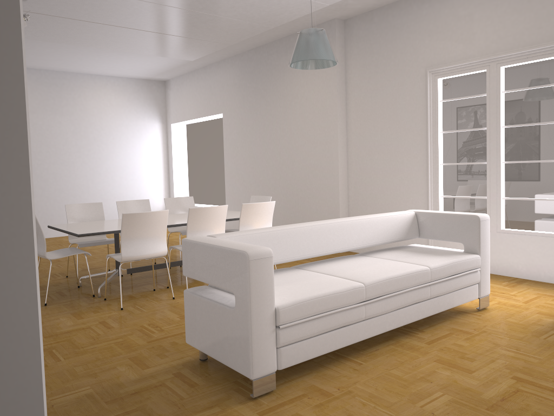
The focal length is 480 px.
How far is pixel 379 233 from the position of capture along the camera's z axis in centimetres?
427

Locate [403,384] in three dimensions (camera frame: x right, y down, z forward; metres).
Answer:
(0.75, 1.11, 2.85)

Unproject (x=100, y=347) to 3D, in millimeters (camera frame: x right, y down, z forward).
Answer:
(-1326, 1124, 3611)

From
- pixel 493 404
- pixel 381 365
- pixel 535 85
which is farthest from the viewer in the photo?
pixel 535 85

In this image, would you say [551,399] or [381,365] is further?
[381,365]

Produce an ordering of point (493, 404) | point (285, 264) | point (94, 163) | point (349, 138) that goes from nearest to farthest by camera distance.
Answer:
point (493, 404)
point (285, 264)
point (349, 138)
point (94, 163)

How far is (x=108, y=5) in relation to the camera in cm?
576

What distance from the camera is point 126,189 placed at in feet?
36.4

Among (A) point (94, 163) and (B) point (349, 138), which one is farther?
(A) point (94, 163)

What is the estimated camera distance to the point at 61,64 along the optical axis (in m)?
9.51

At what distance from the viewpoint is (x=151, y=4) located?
5789 millimetres

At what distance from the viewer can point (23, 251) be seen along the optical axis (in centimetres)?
20

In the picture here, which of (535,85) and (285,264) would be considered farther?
(285,264)

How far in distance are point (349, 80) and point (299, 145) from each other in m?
1.34

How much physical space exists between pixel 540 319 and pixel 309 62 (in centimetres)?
305

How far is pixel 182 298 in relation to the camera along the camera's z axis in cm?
493

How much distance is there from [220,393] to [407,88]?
489cm

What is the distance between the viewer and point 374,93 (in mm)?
6837

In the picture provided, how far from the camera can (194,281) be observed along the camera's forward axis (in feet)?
18.7

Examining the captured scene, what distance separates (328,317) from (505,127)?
3.66 meters

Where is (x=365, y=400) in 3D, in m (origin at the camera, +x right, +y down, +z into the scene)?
(0.49, 1.13, 2.68)

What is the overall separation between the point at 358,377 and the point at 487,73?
4090 mm

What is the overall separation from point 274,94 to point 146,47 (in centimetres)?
223
